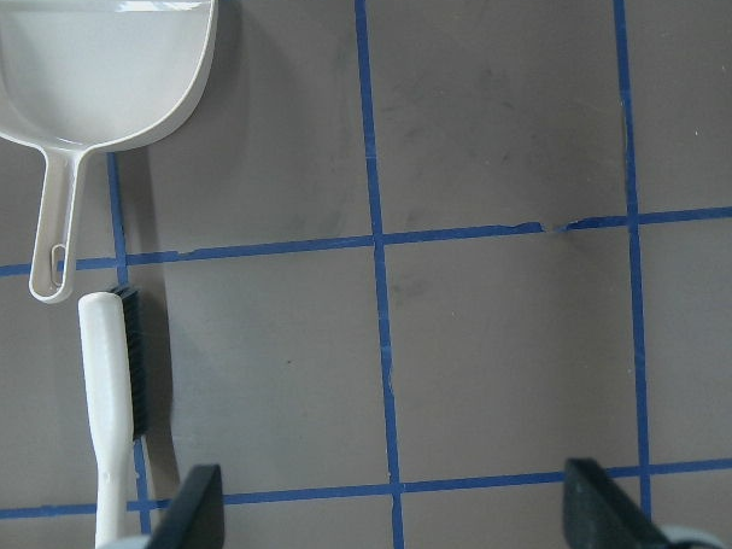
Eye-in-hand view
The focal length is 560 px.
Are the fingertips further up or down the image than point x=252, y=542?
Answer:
Up.
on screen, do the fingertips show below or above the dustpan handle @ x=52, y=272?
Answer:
Below.
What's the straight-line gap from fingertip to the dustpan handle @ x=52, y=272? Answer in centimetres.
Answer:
41.0cm.
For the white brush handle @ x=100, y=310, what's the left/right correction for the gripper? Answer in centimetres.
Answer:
Left by 22.5cm.
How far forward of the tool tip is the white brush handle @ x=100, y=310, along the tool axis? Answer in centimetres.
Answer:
31.8cm.
